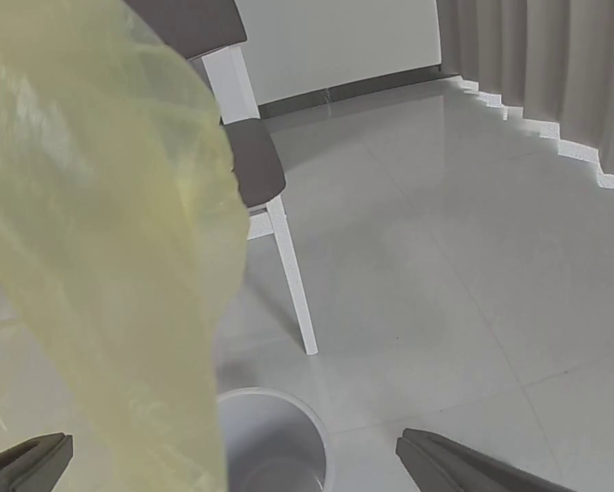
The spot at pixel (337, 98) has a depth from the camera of 202 centimeters.
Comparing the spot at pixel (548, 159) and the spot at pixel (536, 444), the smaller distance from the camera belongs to the spot at pixel (536, 444).
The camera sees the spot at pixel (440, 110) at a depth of 169 centimeters.
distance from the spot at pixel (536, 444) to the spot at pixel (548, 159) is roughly 106 centimeters
